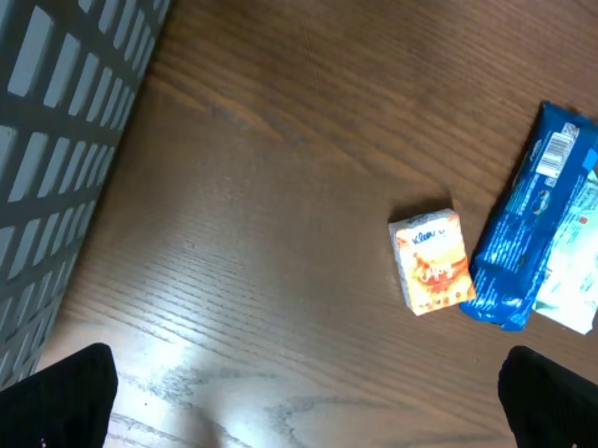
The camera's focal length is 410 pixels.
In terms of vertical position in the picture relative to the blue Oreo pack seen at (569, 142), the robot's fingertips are further down.
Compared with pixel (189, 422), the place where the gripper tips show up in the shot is higher.
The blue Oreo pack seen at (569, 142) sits 32.1cm from the gripper's fingertips.
